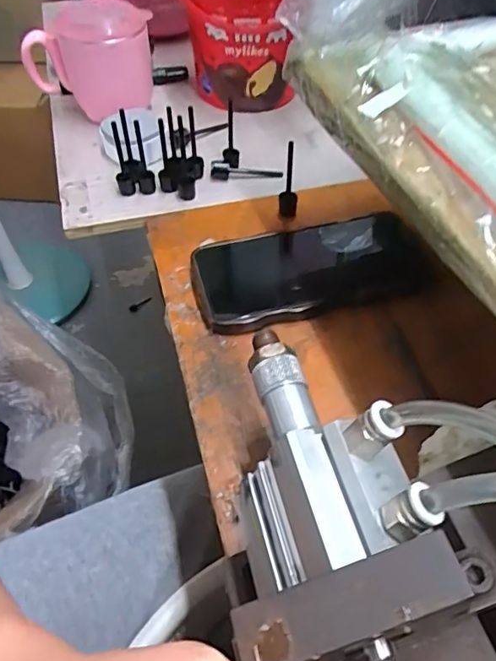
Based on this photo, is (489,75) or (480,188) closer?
(480,188)

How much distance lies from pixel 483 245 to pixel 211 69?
39.2 cm

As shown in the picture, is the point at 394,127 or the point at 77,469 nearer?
the point at 394,127

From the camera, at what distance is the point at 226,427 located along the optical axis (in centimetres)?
30.4

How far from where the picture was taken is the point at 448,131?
230mm

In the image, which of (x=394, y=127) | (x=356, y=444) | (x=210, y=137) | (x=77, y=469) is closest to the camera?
(x=356, y=444)

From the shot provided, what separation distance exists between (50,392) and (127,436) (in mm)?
159

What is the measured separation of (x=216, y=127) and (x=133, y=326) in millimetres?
840

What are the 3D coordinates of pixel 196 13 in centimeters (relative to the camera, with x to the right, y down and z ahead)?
(-4.8, -29.5, 47.7)

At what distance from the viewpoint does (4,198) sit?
1.507 meters

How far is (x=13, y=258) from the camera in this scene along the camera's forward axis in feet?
4.051

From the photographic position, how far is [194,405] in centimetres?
31.2

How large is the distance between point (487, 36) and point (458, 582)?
11.70 inches

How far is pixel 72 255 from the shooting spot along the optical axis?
1404 mm

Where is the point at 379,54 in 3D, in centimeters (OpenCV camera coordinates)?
(7.2, -15.0, 27.6)

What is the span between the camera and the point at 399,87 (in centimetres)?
26.1

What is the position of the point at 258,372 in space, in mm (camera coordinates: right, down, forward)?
(5, 20, 243)

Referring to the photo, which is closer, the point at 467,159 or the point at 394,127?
the point at 467,159

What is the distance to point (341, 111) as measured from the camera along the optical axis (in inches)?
10.68

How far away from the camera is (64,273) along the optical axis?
4.735 feet

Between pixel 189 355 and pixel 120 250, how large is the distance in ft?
3.643

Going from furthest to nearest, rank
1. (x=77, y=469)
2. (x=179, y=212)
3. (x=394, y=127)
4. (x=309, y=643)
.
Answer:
(x=77, y=469), (x=179, y=212), (x=394, y=127), (x=309, y=643)
